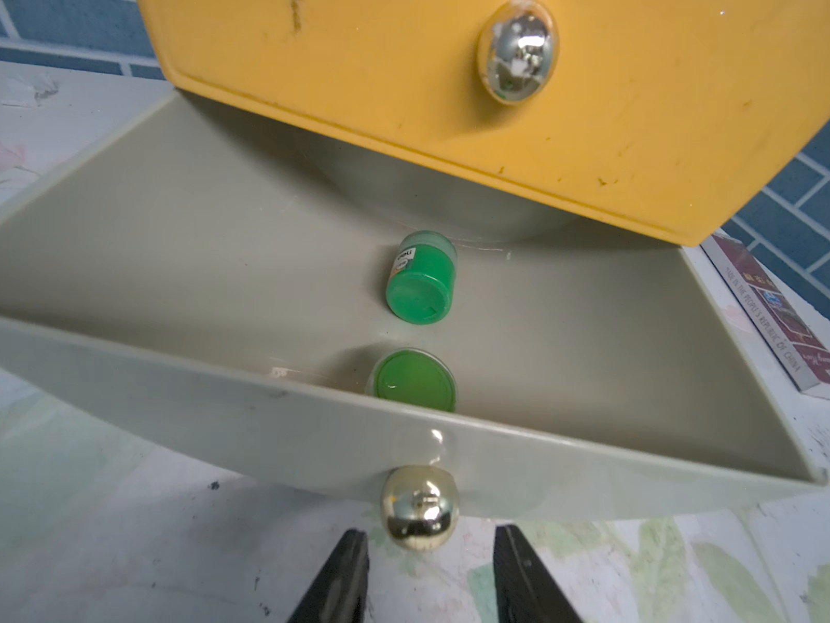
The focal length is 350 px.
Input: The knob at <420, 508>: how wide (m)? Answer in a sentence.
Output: The knob at <420, 508> is roughly 0.019 m across.
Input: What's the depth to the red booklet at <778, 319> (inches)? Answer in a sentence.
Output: The red booklet at <778, 319> appears at a camera distance of 13.0 in.
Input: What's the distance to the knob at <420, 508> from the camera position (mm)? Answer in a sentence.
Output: The z-distance from the camera to the knob at <420, 508> is 85 mm.
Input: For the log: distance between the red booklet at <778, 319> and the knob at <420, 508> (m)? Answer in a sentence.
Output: Taking depth into account, the red booklet at <778, 319> and the knob at <420, 508> are 0.415 m apart.
